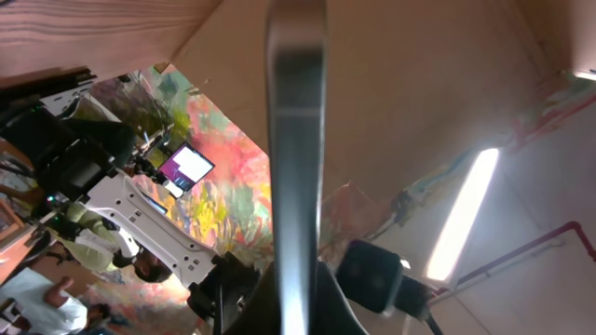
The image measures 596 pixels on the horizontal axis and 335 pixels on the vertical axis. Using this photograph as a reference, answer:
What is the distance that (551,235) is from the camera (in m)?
2.011

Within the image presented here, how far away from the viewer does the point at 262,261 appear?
2.949 m

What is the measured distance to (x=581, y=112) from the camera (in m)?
2.169

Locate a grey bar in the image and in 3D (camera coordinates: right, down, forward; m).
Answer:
(297, 140), at (0.000, -0.005, 0.049)

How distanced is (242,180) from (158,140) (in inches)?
28.58

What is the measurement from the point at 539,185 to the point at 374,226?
1.289 meters

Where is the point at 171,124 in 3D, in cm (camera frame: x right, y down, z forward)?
(-93.6, -32.7, 222.4)

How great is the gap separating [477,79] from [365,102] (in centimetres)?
30.6

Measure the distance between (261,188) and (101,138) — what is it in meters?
1.297

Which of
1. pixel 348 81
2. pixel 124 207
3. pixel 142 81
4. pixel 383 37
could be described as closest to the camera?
pixel 124 207

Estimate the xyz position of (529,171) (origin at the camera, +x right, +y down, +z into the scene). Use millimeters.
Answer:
(1748, 24, 2262)

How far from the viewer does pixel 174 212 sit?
2594 millimetres

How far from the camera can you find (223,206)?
2.616 meters

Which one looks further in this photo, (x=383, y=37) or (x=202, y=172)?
(x=202, y=172)

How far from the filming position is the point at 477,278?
2.194 m

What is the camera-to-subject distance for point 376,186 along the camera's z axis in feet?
3.304

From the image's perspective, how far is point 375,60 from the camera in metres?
0.816

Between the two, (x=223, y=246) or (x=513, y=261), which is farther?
(x=223, y=246)
